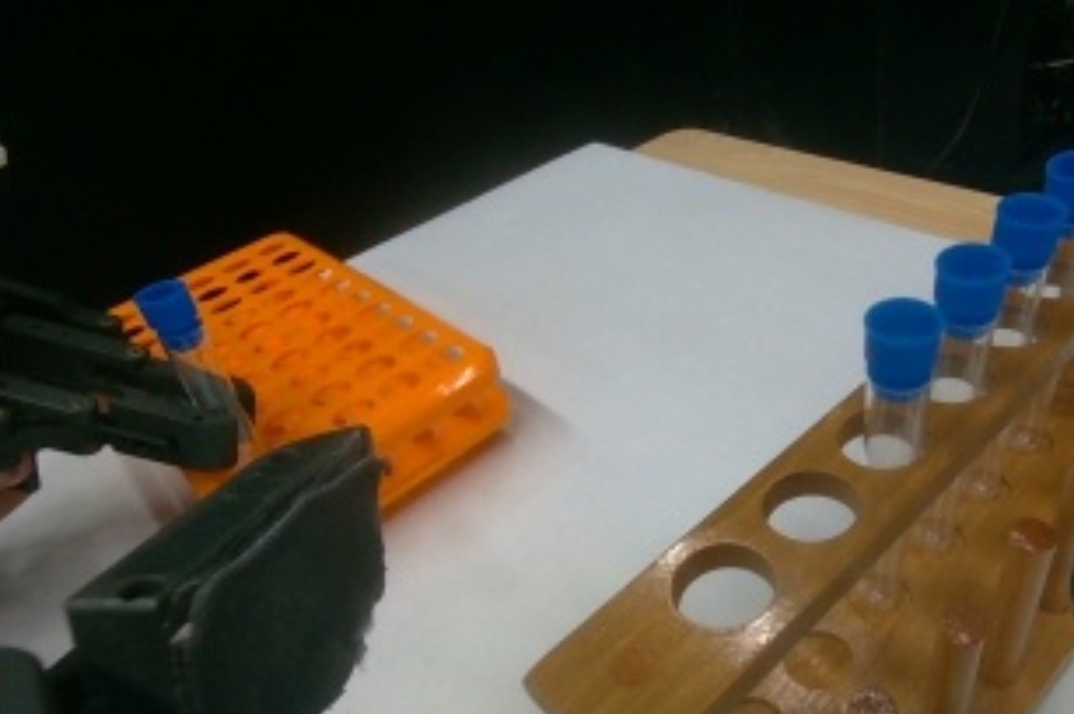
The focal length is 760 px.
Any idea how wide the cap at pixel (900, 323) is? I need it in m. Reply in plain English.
The cap at pixel (900, 323) is roughly 0.014 meters across.
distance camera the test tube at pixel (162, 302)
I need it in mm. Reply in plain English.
The distance between the lens and the test tube at pixel (162, 302) is 240 millimeters.
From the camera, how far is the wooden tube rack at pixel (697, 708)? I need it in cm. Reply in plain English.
Relative to the camera, the wooden tube rack at pixel (697, 708) sits at a depth of 14.5 centimeters.
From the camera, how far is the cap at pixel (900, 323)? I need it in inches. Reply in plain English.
The distance from the camera to the cap at pixel (900, 323) is 6.6 inches.
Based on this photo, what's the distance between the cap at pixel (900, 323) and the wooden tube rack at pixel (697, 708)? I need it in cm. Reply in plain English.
Measured point to point, the cap at pixel (900, 323) and the wooden tube rack at pixel (697, 708) are 9.2 centimeters apart.
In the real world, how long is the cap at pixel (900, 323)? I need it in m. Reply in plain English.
The estimate for the length of the cap at pixel (900, 323) is 0.021 meters.
